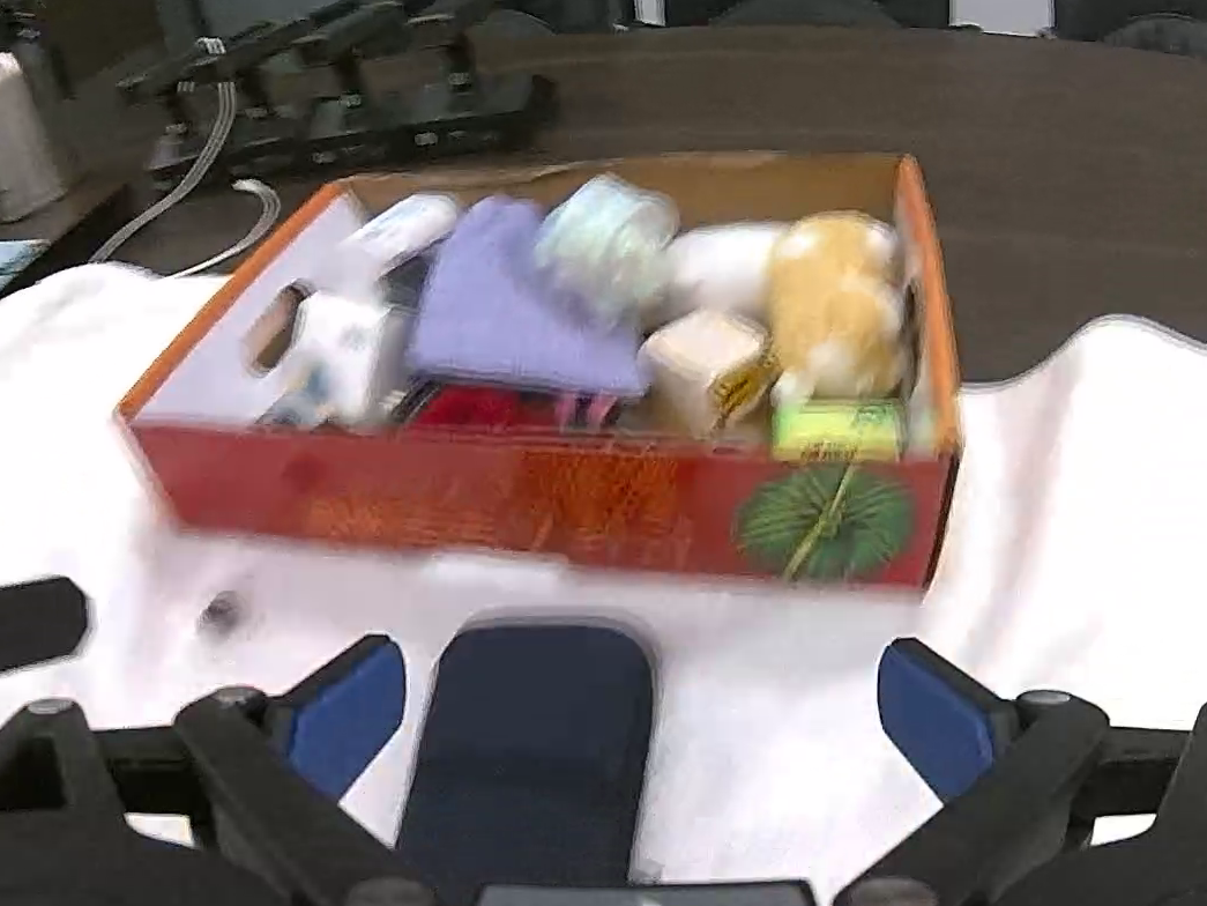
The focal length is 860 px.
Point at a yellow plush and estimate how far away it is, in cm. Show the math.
Location: (837, 312)
Edges: (768, 312), (901, 301)
Size in the image = sqrt((901 - 768)^2 + (312 - 301)^2) = 133 px
True size: about 5.6 cm
Distance from the camera = focal length * true size / size in the image = 860 * 5.6 / 133 = 36.2 cm
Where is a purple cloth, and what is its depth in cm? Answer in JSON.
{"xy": [491, 317], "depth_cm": 35.1}
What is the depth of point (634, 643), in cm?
26.3
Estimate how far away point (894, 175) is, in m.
0.399
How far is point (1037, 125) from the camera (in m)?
0.596
